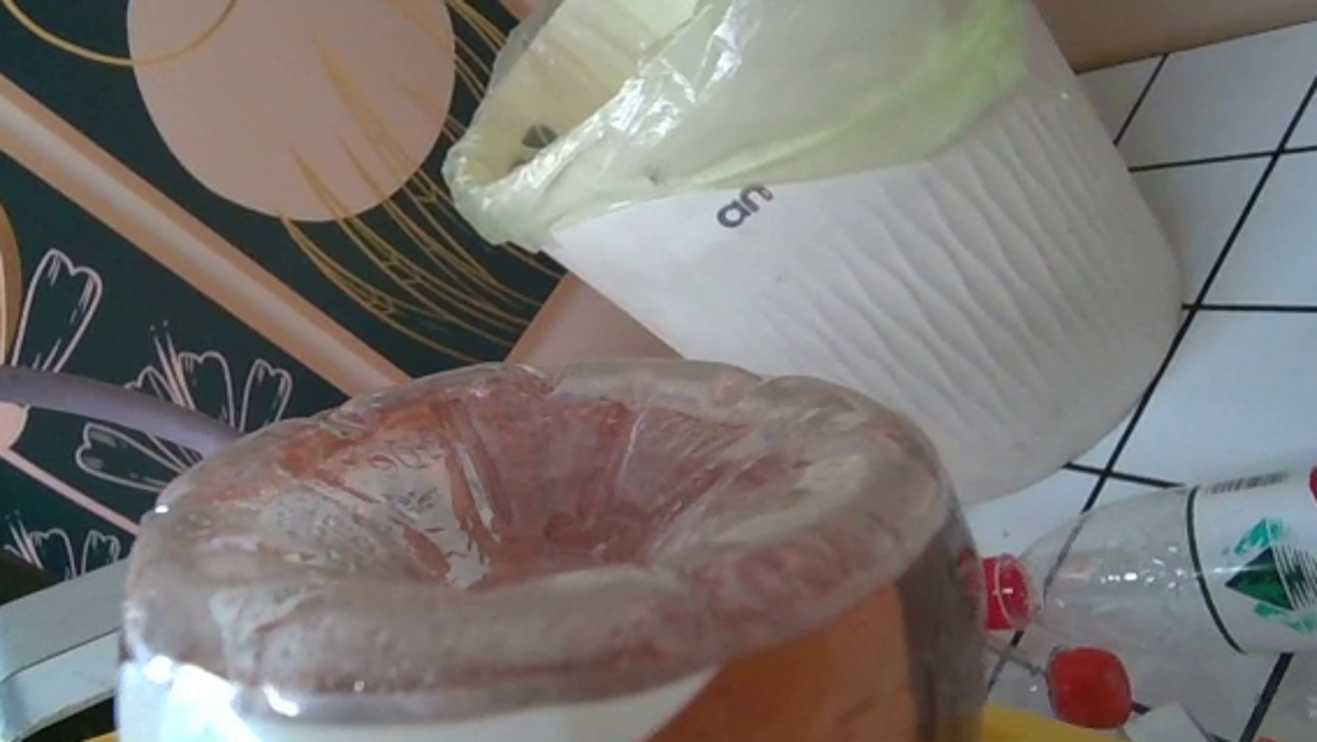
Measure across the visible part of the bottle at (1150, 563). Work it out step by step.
Actual span ≈ 6.4 cm
Opposite edges: (1150, 495), (1150, 652)
Apparent span = 652 - 495 = 157 px
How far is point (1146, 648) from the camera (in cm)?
36.7
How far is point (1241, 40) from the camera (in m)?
0.534
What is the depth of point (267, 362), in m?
0.732
